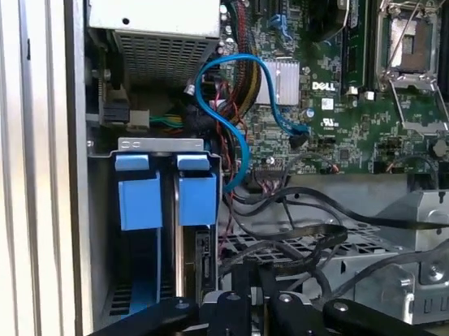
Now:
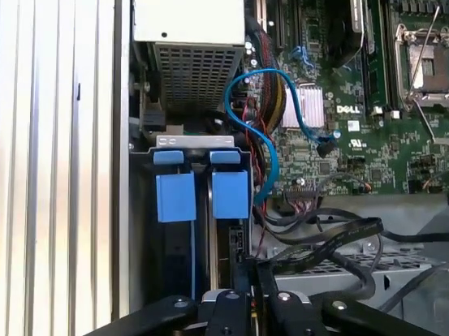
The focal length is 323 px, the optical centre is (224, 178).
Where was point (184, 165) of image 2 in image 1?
[149, 170]
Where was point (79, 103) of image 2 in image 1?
[29, 63]
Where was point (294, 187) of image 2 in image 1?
[263, 166]
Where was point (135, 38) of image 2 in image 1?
[90, 23]
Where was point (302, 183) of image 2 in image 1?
[271, 162]
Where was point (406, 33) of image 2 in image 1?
[391, 5]
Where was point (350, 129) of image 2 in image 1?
[323, 107]
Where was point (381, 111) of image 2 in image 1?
[356, 92]
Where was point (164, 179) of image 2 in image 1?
[127, 185]
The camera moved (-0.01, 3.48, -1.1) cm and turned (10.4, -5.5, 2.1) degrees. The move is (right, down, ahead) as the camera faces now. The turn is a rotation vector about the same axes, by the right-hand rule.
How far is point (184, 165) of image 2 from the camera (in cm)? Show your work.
Same point in image 1: (149, 170)
Lens distortion: small
Without the rotation = (149, 170) rotated by (-10.4, 5.5, -2.1) degrees = (181, 231)
Shift in y = 231 − 165 = 66 px
Pixels from centre = 231 − 178 = 53 px
Depth = (focal length × move down − pixels from centre × move ahead) ÷ shift = (323 × 3.48 − 53 × (-1.1)) ÷ 66 = (1124.04 − (-58.3)) ÷ 66 = 1182.34 ÷ 66 = 17.9 cm
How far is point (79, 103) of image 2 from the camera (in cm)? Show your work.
Same point in image 1: (29, 63)
Lens distortion: small
Without the rotation = (29, 63) rotated by (-10.4, 5.5, -2.1) degrees = (74, 136)
Shift in y = 136 − 103 = 33 px
Pixels from centre = 136 − 178 = -42 px
Depth = (focal length × move down − pixels from centre × move ahead) ÷ shift = (323 × 3.48 − (-42) × (-1.1)) ÷ 33 = (1124.04 − 46.2) ÷ 33 = 1077.84 ÷ 33 = 32.7 cm
